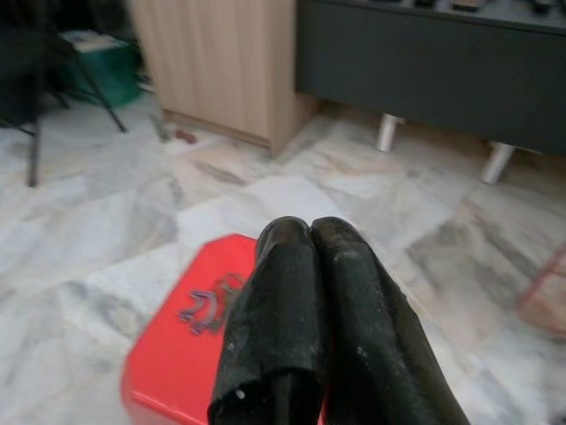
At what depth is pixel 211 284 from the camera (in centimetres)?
49.3

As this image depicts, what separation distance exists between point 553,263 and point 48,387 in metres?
1.066

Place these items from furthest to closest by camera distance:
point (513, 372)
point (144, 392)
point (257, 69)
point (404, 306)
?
point (257, 69) > point (513, 372) > point (144, 392) > point (404, 306)

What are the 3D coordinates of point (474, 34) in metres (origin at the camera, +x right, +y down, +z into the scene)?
(0.514, -0.466, 0.945)

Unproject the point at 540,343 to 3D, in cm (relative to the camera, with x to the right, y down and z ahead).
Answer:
(63.8, 33.8, 86.9)

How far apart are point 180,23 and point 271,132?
47.1 cm

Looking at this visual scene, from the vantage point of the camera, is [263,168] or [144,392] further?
[263,168]

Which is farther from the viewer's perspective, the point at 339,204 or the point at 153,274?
the point at 339,204

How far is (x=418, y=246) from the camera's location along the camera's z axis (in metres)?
1.072

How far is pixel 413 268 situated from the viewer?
39.85 inches

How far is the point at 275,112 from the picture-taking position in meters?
1.256

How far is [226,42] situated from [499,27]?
2.577 ft

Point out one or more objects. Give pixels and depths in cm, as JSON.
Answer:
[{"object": "keys", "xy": [206, 305], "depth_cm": 46.8}]

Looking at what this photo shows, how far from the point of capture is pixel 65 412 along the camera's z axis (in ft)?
2.524

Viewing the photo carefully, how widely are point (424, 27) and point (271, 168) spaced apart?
0.667 m

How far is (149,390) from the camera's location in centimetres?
40.1

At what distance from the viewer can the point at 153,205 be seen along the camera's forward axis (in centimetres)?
118.9

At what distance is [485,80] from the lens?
39.39 inches
